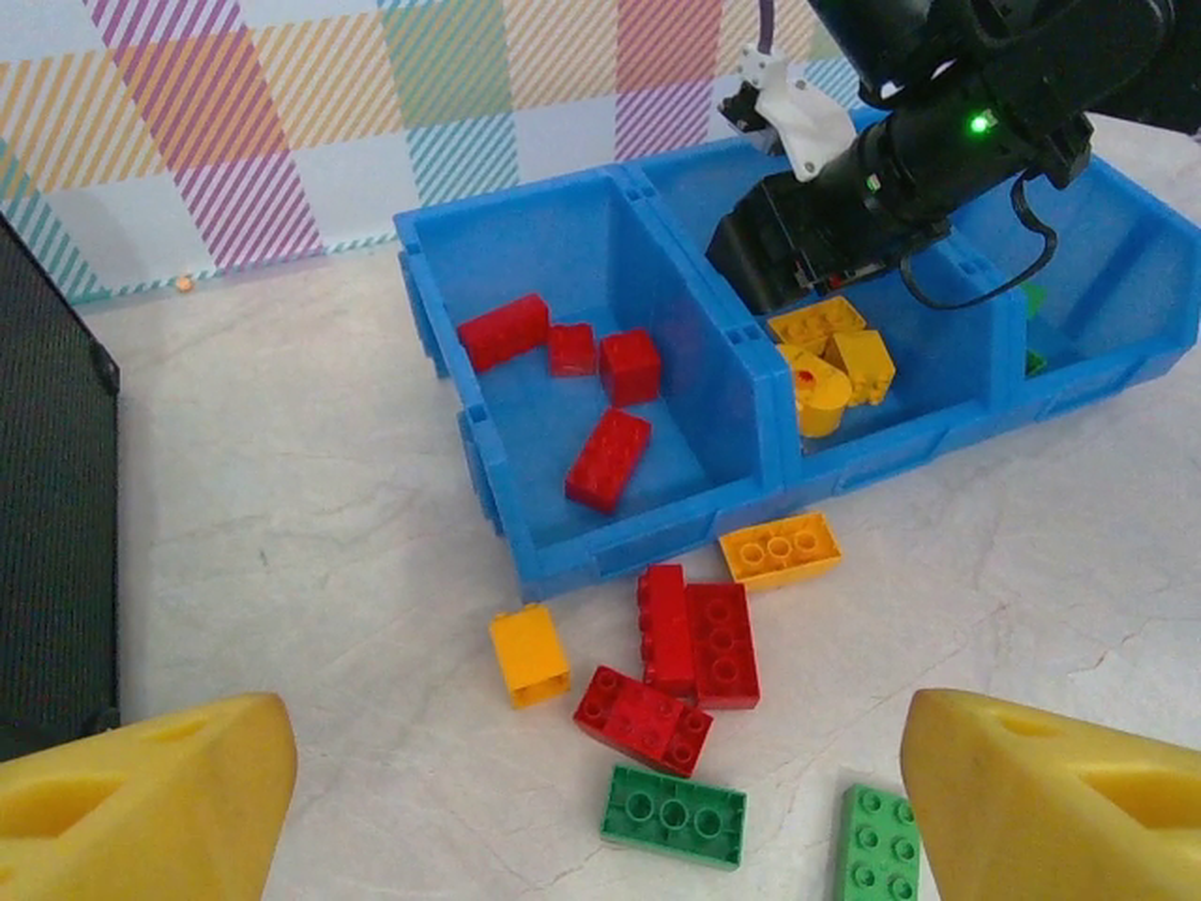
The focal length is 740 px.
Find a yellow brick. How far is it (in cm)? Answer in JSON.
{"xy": [532, 657], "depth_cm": 37.1}
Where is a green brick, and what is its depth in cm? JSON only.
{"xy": [665, 815], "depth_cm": 34.3}
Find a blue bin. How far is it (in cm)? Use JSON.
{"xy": [607, 243], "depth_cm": 51.3}
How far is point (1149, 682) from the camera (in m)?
0.394
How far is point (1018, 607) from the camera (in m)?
0.420
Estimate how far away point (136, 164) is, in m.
0.528
